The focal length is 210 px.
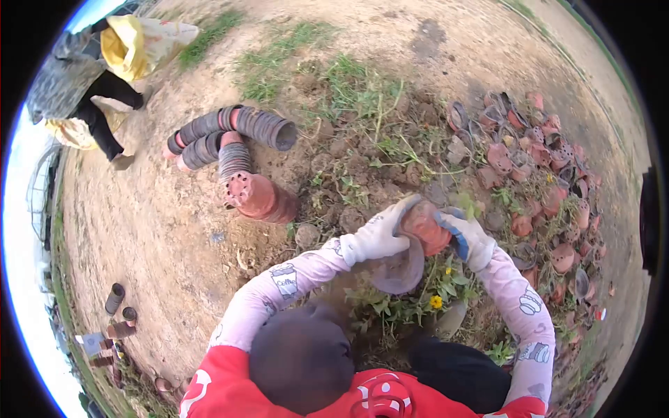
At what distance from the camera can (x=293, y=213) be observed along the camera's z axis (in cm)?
59.7

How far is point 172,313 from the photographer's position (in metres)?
0.705

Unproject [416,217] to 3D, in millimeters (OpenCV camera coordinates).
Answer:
(150, -6, 354)

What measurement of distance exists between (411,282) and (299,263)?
8.33 inches

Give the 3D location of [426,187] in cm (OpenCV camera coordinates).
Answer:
(25.3, -9.0, 52.0)

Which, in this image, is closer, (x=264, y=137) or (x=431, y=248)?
(x=431, y=248)

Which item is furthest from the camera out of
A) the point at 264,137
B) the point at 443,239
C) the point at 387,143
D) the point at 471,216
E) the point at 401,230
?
the point at 264,137

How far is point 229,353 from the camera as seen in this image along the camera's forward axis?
0.595 ft

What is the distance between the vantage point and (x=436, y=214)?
325 millimetres

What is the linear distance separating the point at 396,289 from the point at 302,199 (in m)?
0.383

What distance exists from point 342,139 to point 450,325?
2.006 feet

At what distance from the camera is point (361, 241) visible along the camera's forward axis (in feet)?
1.156

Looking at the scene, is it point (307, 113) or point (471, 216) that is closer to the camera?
point (471, 216)

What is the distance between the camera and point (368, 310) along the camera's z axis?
0.470 meters

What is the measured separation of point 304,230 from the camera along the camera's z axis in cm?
58.1

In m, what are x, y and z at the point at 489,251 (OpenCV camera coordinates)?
(0.253, 0.048, 0.270)

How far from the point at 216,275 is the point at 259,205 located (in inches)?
16.50

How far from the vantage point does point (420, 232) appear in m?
0.350

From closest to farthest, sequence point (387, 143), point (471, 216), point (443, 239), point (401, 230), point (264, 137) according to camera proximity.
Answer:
point (471, 216) → point (443, 239) → point (401, 230) → point (387, 143) → point (264, 137)

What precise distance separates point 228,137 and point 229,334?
0.608 metres

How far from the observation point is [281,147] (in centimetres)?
63.2

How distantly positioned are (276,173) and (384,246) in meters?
0.452

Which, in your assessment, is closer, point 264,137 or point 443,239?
point 443,239
